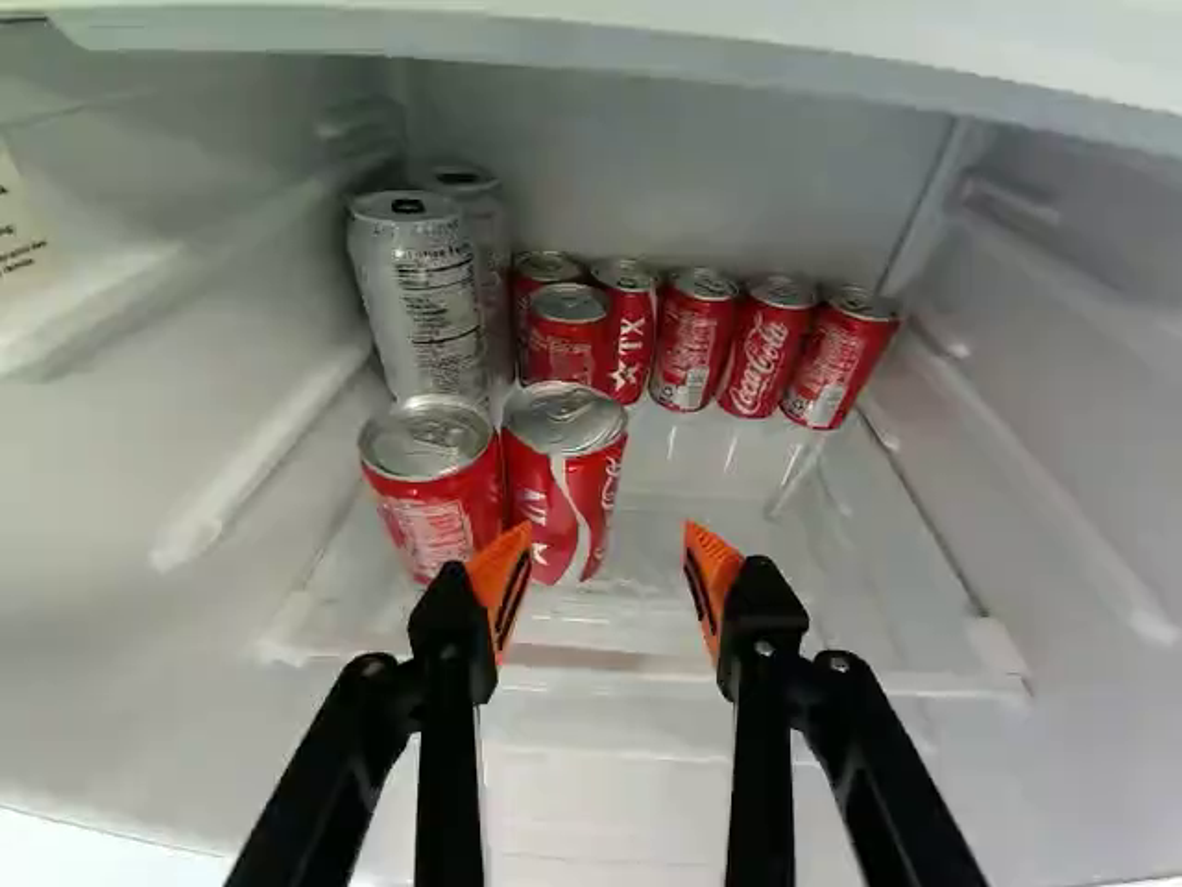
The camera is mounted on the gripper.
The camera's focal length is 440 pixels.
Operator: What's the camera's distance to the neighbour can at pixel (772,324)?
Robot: 31.6 centimeters
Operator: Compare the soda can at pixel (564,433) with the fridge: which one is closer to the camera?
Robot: the soda can
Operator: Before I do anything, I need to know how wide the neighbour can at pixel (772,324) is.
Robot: 5.1 centimeters
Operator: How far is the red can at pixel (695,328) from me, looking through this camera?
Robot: 32.2 centimeters
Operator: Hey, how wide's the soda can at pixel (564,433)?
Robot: 5.5 centimeters
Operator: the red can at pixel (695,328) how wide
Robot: 5.3 centimeters
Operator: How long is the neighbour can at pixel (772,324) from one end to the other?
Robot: 11.0 centimeters
